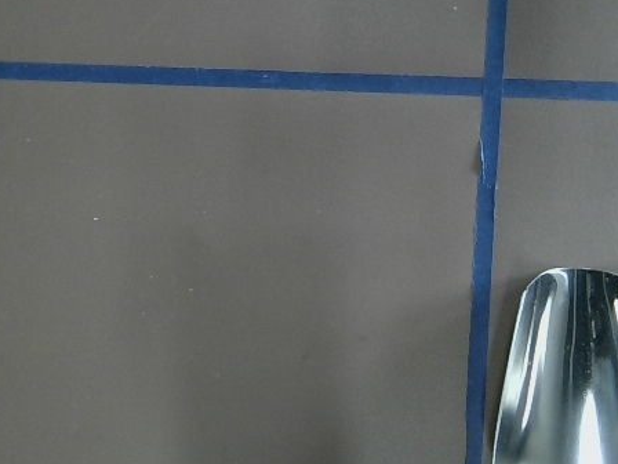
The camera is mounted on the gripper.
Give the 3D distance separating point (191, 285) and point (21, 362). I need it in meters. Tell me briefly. In the real scene, point (191, 285) and point (21, 362) are separated by 0.107 m, point to point.
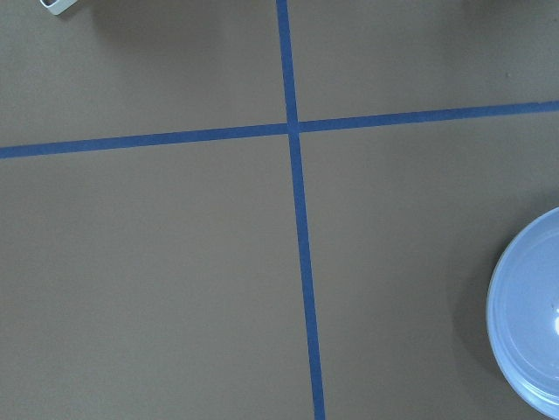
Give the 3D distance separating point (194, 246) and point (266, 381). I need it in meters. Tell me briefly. In the real scene, point (194, 246) and point (266, 381) are separated by 0.139 m, point to point.
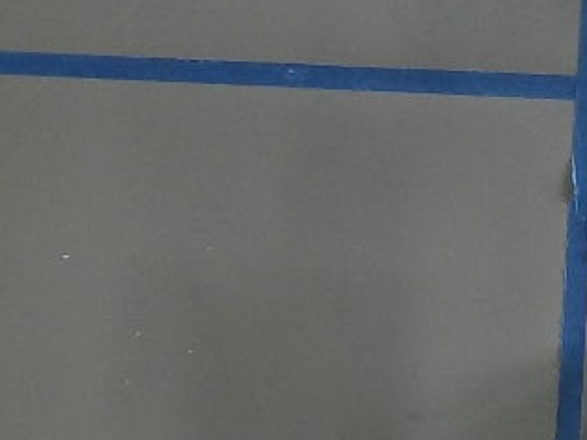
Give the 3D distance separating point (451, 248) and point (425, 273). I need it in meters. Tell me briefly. In the real scene, point (451, 248) and point (425, 273) are separated by 0.015 m, point to point.
